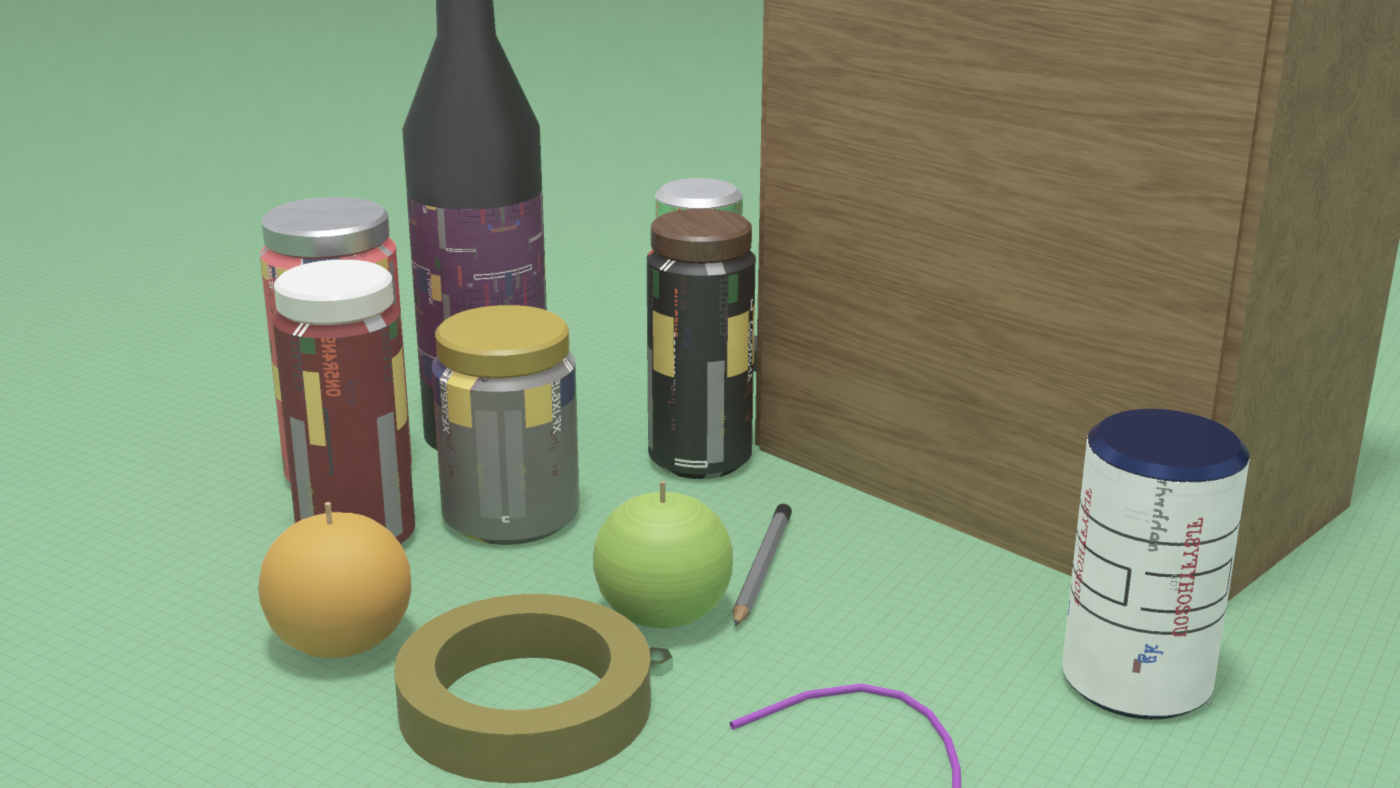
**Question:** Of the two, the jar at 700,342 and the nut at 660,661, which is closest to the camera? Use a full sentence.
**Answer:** Of the jar at 700,342 and the nut at 660,661, nearest the camera position is the nut.

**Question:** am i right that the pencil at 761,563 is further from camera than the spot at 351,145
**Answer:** No.

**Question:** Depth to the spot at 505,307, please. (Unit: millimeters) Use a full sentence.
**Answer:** From the lens, the spot at 505,307 is about 849 millimetres away.

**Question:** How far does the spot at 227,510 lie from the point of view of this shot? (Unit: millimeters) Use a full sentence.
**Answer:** From the lens, the spot at 227,510 is about 872 millimetres away.

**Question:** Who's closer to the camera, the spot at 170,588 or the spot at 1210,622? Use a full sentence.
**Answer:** From the camera's viewpoint, the closer of the spot at 170,588 and the spot at 1210,622 is the spot at 1210,622.

